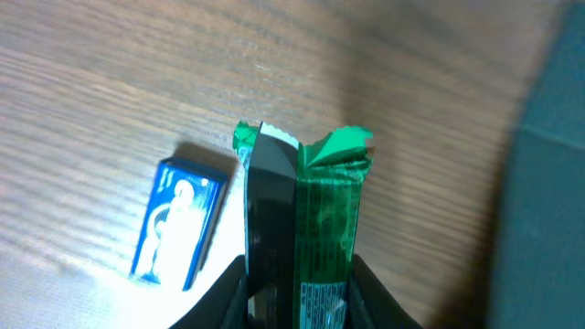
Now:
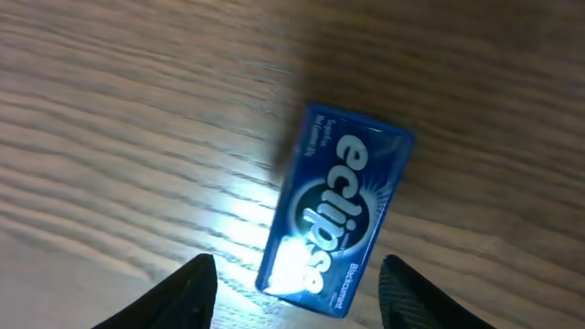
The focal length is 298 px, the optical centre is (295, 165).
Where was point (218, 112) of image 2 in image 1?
[116, 157]
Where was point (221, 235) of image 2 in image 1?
[116, 238]
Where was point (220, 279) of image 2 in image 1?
[114, 270]
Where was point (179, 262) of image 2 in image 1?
[85, 257]
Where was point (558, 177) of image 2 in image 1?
hidden
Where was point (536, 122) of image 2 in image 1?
hidden
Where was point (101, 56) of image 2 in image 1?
[37, 115]
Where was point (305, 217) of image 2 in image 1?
[159, 226]
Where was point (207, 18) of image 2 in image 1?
[111, 100]
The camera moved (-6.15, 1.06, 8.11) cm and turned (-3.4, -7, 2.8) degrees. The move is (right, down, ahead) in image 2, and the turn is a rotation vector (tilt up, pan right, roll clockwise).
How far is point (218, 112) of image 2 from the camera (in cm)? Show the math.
Match in image 1: (116, 157)
Lens distortion: small
Corrected for the turn = (116, 157) rotated by (3.4, 7, -2.8) degrees = (161, 148)
Parallax in x = 161 - 218 = -57 px
Pixels from centre = 161 - 295 = -134 px
Depth = (focal length * move right - pixels from centre * move ahead) / parallax = (298 * (-6.15) - (-134) * 8.11) / (-57) = (-1832.7 - (-1086.74)) / (-57) = -745.96 / (-57) = 13.1 cm
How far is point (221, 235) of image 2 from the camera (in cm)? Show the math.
Match in image 1: (116, 238)
Lens distortion: small
Corrected for the turn = (116, 238) rotated by (3.4, 7, -2.8) degrees = (167, 223)
Parallax in x = 167 - 221 = -54 px
Pixels from centre = 167 - 295 = -128 px
Depth = (focal length * move right - pixels from centre * move ahead) / parallax = (298 * (-6.15) - (-128) * 8.11) / (-54) = (-1832.7 - (-1038.08)) / (-54) = -794.62 / (-54) = 14.7 cm
